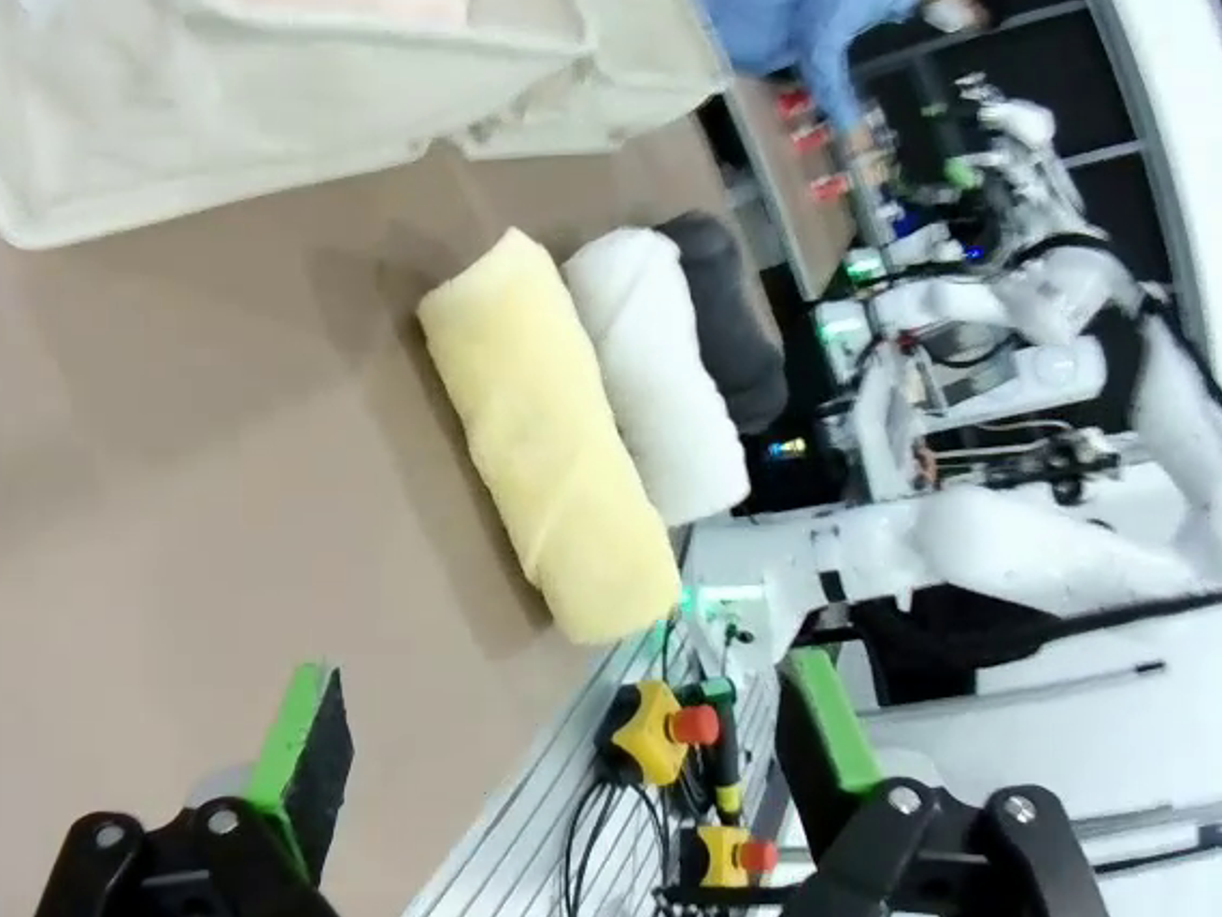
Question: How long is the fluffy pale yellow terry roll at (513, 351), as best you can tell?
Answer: Approximately 20.9 cm.

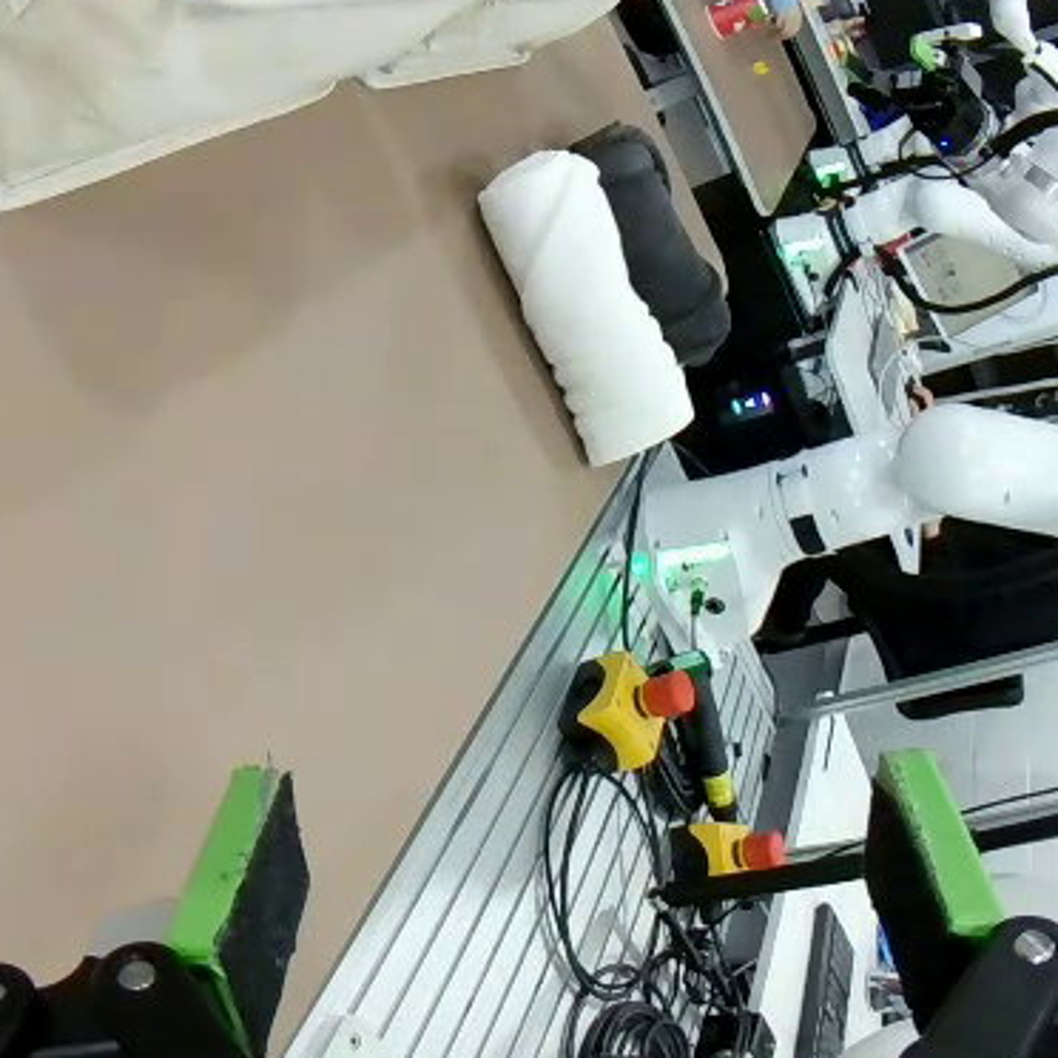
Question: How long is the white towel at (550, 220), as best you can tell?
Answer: Approximately 20.8 cm.

